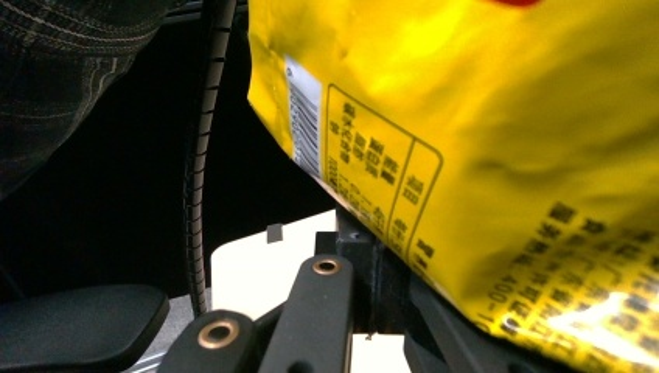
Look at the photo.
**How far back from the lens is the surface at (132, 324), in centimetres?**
27.9

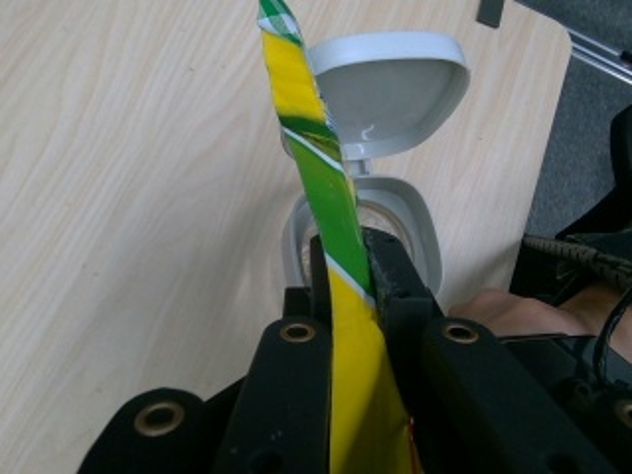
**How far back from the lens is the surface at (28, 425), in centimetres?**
26.1

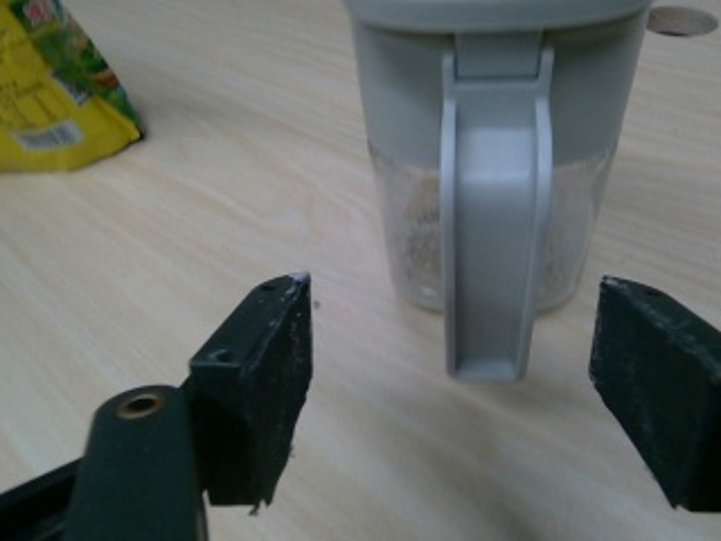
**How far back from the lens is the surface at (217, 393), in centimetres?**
7.0

